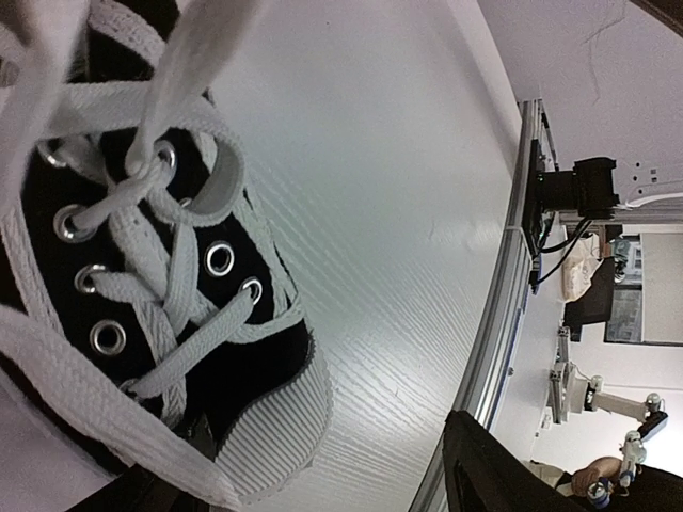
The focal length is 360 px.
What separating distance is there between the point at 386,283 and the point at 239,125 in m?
0.132

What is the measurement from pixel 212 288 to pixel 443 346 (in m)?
0.249

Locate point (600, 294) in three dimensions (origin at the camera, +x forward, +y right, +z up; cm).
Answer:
(191.0, 174.5, -29.3)

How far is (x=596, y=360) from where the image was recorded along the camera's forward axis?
335.1 cm

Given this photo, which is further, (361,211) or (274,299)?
(361,211)

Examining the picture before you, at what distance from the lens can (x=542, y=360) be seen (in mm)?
633

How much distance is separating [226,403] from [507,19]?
618 mm

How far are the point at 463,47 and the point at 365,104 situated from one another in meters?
0.229

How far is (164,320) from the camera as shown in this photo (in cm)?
7.6

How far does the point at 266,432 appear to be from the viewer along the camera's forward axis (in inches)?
4.21

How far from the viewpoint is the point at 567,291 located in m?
0.775

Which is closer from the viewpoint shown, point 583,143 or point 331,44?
point 331,44

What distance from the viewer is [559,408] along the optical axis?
2.752ft

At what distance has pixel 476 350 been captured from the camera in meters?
0.349

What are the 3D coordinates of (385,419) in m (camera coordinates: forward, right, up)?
(0.229, 0.037, -0.116)

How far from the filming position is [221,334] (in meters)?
0.089

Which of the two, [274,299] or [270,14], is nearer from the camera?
[274,299]
